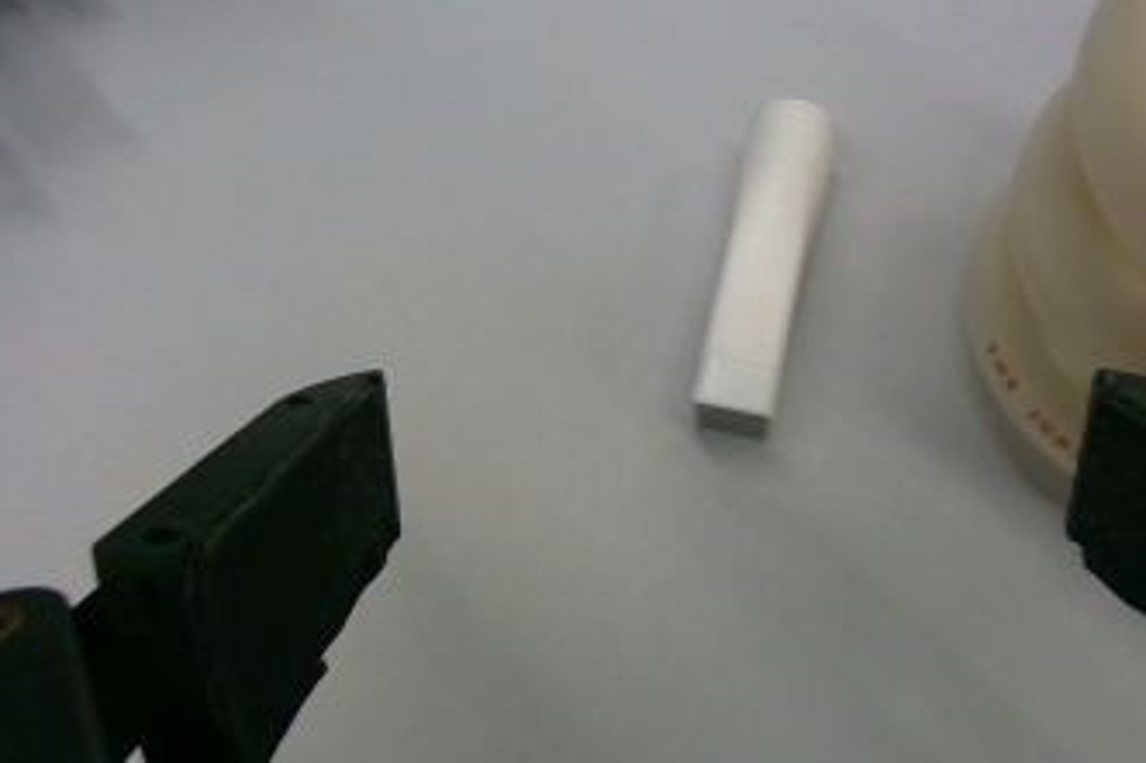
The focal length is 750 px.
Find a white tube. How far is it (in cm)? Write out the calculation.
Position in the image: (788, 160)
Edges: (727, 258), (798, 273)
Apparent span = √((798 − 727)² + (273 − 258)²) = 73 px
Actual span ≈ 1.8 cm
Distance from the camera = focal length × actual span / apparent span = 750 × 1.8 / 73 = 18.5 cm
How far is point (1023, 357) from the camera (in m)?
0.159
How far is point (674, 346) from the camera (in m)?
0.199
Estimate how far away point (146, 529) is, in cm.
6.1
